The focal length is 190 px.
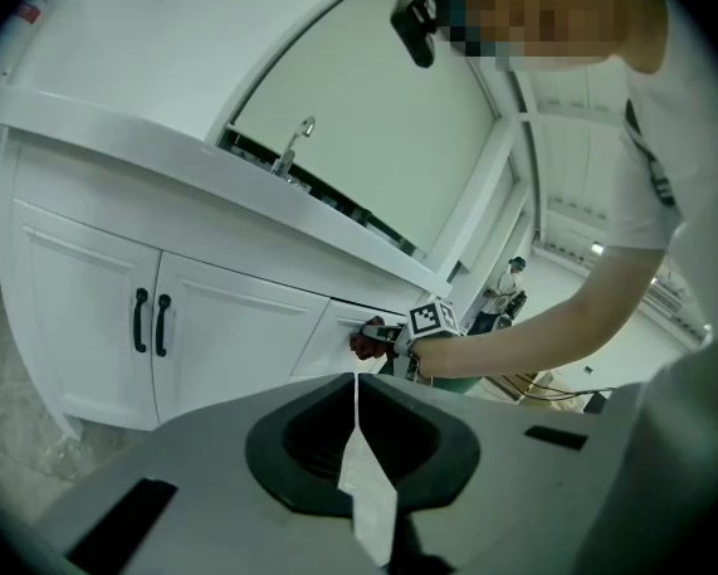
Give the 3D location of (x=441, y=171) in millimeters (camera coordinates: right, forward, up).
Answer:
(594, 1161, 814)

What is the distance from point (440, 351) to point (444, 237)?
1.339m

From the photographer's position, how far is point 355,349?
0.444 metres

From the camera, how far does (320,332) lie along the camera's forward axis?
0.388 metres

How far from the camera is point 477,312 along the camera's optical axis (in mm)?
2544

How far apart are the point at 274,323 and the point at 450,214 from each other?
5.135 ft

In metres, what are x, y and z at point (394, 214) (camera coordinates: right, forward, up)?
(0.223, 1.138, 0.458)

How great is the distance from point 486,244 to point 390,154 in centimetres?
179.0

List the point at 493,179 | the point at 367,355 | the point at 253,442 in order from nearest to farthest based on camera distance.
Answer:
the point at 253,442, the point at 367,355, the point at 493,179

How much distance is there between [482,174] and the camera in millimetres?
1277

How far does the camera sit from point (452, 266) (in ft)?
4.942

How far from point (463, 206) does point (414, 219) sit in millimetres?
503

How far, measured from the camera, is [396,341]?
13.72 inches

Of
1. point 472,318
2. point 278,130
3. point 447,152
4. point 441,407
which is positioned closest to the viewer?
point 441,407

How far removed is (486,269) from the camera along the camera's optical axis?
2030mm

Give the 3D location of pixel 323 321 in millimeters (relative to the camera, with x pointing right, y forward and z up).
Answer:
(-71, 379, -70)

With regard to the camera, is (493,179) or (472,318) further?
(472,318)

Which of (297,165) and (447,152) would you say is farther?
(447,152)

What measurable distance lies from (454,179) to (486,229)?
101.0 centimetres

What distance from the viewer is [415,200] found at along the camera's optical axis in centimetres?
116.8

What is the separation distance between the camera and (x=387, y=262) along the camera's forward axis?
0.350 meters

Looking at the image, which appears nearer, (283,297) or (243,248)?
(243,248)

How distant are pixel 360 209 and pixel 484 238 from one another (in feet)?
5.789
